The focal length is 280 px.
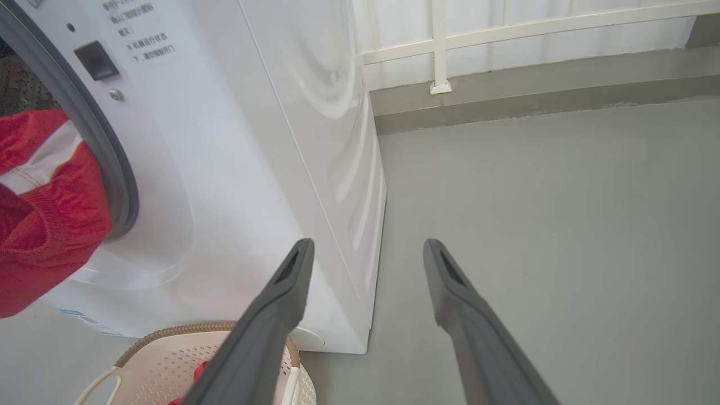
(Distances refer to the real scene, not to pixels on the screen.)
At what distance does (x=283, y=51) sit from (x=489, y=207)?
1.668 ft

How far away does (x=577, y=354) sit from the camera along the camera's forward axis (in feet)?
1.20

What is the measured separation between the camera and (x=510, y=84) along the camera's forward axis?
799 mm

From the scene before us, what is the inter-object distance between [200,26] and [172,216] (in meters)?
0.18

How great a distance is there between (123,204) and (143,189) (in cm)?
4.0

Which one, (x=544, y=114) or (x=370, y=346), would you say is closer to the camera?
(x=370, y=346)

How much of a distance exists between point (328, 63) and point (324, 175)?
133 mm

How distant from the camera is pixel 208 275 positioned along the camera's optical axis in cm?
30.6

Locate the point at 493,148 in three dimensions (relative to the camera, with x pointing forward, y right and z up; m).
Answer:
(0.705, 0.337, 0.129)

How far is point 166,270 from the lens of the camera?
12.62 inches

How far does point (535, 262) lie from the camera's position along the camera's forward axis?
47.2cm

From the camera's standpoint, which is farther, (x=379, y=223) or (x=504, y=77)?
(x=504, y=77)

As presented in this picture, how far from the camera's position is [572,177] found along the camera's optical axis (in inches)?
22.73

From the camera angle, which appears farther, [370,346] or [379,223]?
[379,223]

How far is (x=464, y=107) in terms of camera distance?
787mm

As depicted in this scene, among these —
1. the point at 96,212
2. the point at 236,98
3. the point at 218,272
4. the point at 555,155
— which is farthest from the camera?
the point at 555,155

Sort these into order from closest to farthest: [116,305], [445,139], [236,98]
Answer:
[236,98]
[116,305]
[445,139]

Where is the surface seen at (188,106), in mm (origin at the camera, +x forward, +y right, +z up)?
(167, -104, 56)

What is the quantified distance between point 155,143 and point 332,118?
6.80 inches

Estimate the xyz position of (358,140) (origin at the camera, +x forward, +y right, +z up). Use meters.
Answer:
(0.434, -0.003, 0.091)

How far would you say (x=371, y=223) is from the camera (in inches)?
19.50

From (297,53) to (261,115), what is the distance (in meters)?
0.09

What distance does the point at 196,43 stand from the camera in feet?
0.47
